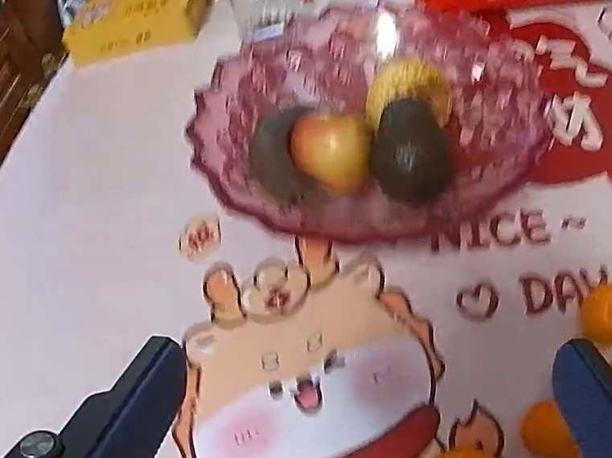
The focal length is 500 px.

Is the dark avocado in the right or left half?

right

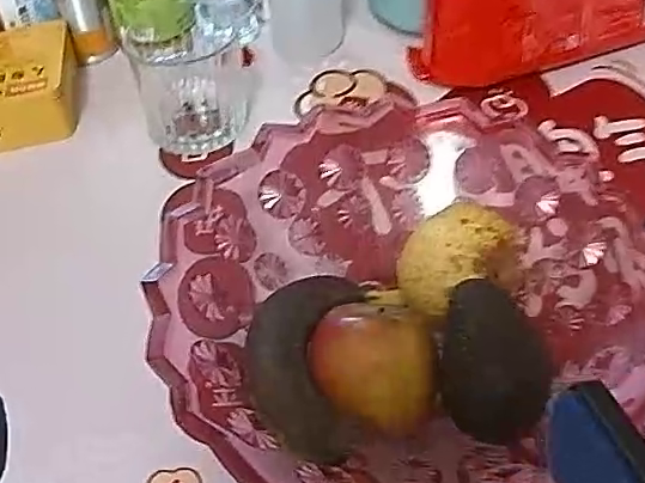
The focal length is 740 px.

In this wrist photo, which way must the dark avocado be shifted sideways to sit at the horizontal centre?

left

